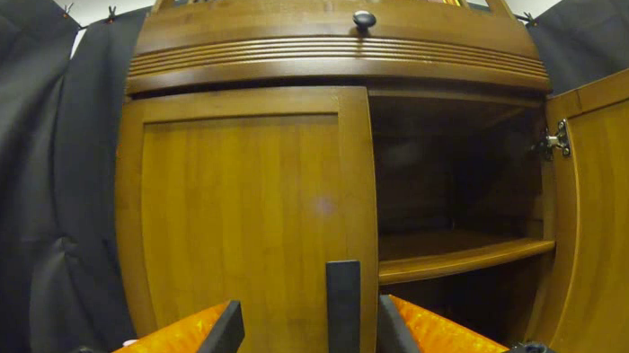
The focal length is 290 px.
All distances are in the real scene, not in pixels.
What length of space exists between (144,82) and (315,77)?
0.206 metres

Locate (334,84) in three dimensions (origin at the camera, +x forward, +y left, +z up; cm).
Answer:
(30.4, -2.3, 11.6)

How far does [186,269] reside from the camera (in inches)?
10.57

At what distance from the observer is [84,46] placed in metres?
0.797

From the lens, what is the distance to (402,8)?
12.37 inches

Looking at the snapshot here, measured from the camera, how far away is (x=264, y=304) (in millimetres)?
270

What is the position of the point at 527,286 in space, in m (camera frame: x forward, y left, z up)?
(0.345, -0.351, -0.206)

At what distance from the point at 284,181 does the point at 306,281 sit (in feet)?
0.387

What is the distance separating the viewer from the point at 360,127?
292 millimetres

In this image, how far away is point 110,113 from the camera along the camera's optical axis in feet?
2.621

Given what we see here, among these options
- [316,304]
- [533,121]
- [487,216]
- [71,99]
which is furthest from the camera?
[71,99]

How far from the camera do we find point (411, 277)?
285mm

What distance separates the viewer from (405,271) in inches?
11.38

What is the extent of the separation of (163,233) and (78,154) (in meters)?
0.836

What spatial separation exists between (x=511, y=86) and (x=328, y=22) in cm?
25.7

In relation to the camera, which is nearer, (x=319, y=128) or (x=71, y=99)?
(x=319, y=128)

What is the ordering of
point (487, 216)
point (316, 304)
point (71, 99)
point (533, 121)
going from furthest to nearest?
point (71, 99) > point (487, 216) > point (533, 121) > point (316, 304)

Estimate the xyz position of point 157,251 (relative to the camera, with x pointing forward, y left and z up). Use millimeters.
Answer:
(267, 168, -92)

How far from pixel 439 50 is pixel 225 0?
29.7 centimetres

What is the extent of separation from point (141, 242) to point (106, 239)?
767mm

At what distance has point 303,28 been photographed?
0.995ft

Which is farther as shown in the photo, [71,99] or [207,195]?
[71,99]
